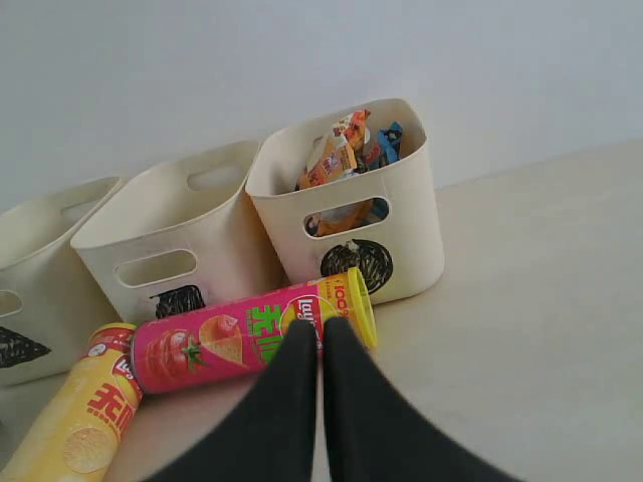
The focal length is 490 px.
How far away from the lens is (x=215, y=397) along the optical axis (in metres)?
0.443

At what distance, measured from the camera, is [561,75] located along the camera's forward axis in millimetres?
599

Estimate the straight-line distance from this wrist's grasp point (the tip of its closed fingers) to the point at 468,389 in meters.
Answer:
0.289

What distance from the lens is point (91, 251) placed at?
1.483ft

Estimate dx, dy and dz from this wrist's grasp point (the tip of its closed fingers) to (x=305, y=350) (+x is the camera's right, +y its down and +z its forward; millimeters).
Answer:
(-2, -6, -22)

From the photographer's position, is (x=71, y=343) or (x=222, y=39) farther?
(x=222, y=39)

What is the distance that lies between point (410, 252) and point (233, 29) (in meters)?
0.341

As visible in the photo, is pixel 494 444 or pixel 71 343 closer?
pixel 494 444

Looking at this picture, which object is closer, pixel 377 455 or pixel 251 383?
pixel 377 455

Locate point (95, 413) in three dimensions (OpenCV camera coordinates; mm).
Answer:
(-172, 148, 385)

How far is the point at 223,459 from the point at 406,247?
404 millimetres

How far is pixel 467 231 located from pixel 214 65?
1.187 ft

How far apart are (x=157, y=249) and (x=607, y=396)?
36.8 cm

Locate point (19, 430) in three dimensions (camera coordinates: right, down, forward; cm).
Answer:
(-29.0, 20.2, 48.2)

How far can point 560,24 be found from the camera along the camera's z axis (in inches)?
22.52

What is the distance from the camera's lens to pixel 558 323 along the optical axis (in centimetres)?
40.0

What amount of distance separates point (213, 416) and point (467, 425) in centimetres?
20.9

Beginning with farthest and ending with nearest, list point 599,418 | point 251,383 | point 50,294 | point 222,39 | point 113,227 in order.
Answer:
1. point 222,39
2. point 113,227
3. point 50,294
4. point 251,383
5. point 599,418

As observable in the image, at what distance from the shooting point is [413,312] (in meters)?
0.464

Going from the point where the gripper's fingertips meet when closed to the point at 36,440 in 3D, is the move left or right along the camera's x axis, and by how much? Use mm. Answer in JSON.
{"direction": "left", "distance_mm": 203}

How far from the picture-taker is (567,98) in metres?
0.611

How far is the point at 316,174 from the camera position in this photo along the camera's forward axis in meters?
0.568

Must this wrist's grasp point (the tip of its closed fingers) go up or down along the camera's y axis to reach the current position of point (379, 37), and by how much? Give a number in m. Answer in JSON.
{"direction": "up", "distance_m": 0.248}

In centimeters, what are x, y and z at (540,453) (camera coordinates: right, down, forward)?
(13.7, 14.5, 31.1)

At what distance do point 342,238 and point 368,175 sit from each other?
67 millimetres

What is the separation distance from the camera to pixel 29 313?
1.648ft

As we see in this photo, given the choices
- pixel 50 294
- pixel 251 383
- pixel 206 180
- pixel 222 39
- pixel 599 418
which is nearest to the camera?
pixel 599 418
